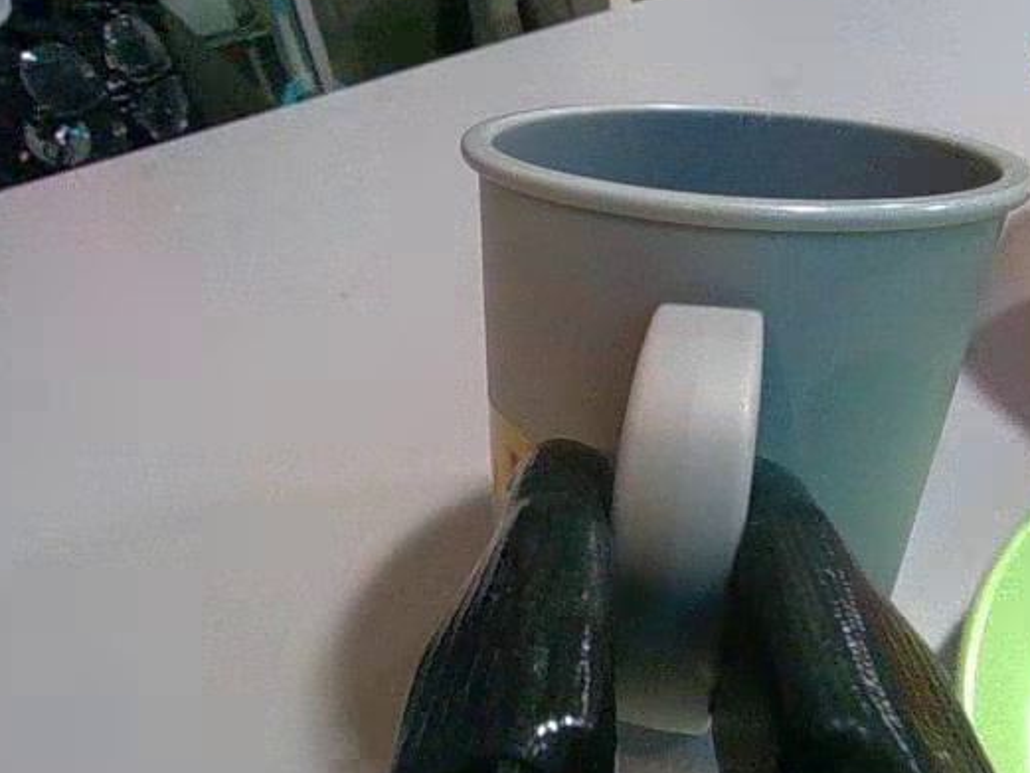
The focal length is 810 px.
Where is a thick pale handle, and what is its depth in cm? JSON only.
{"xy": [685, 501], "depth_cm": 7.1}
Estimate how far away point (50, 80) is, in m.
0.59
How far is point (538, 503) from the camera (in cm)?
7.7
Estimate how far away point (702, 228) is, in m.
0.09
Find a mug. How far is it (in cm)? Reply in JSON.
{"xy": [740, 315], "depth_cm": 9.0}
